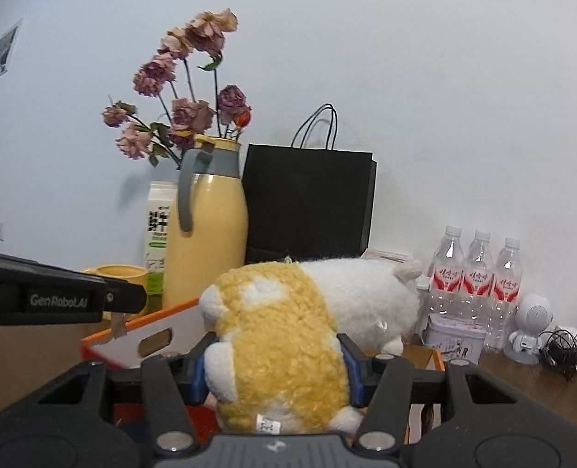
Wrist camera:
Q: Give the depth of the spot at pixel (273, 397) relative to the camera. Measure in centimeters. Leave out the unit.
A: 9.5
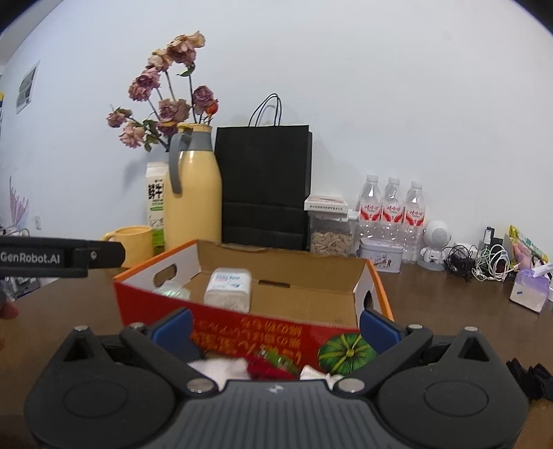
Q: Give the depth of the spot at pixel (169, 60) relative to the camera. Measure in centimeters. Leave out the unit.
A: 48.5
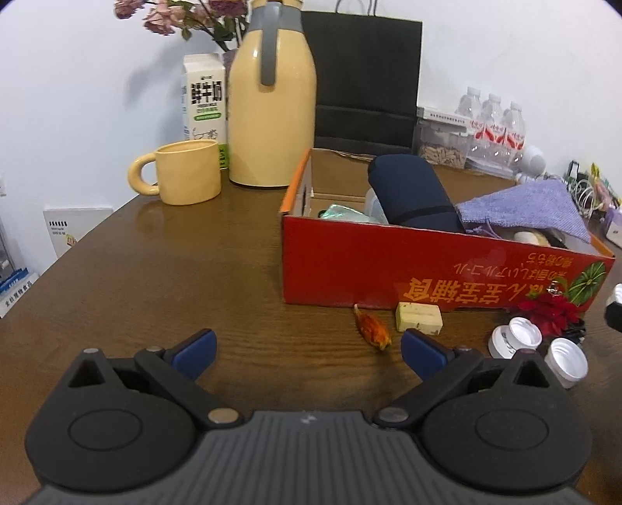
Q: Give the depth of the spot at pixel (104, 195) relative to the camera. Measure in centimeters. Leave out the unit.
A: 72.1
